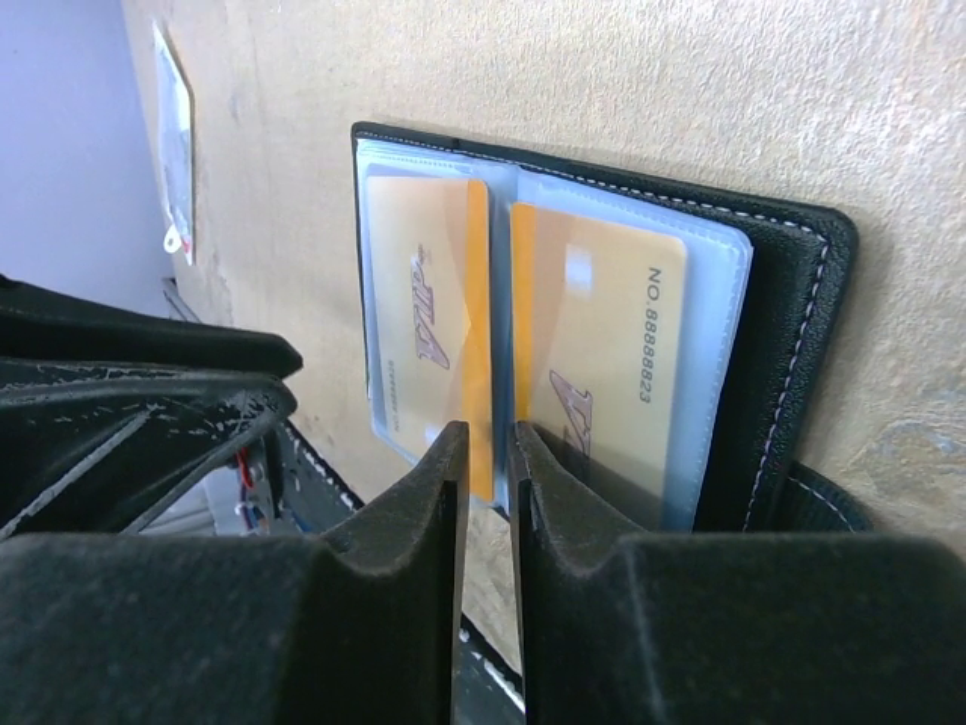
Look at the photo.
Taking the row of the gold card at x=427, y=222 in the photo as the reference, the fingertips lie below it.
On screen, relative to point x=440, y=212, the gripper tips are lower.
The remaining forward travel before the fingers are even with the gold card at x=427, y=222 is 45 mm.
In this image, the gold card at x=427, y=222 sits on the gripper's left.
